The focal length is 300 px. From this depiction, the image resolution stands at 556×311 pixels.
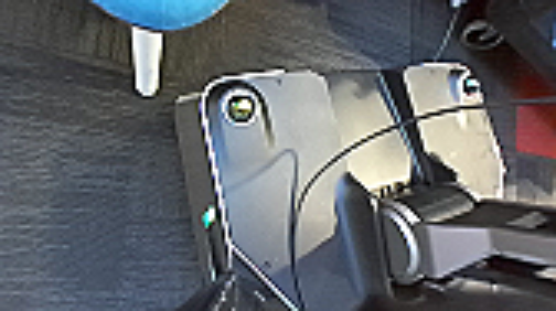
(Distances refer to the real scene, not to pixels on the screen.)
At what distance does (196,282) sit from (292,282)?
1.091 feet

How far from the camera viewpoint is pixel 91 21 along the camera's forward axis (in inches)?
24.37

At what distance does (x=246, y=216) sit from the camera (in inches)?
16.60

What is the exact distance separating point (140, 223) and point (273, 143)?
369 mm

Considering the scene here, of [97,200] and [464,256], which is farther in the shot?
[97,200]

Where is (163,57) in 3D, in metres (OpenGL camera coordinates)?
(-0.262, 0.252, -0.704)

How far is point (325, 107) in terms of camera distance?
513mm

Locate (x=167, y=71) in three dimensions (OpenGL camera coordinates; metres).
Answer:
(-0.254, 0.221, -0.704)

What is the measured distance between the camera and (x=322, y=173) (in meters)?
0.484

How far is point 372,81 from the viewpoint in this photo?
2.062 feet

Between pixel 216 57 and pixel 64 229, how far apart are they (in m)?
0.515

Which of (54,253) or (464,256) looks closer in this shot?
(464,256)

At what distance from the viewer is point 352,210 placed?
48.2 centimetres

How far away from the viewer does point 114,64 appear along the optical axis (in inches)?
24.89

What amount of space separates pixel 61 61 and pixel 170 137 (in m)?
0.256

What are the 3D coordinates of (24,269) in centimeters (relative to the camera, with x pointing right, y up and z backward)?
(-46.6, -19.8, -55.0)

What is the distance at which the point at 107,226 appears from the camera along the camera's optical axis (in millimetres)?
609

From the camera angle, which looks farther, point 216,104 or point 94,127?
point 94,127

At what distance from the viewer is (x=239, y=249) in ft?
1.347

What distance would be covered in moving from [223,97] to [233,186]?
13.0 centimetres

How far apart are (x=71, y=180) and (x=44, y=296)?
22.3 centimetres
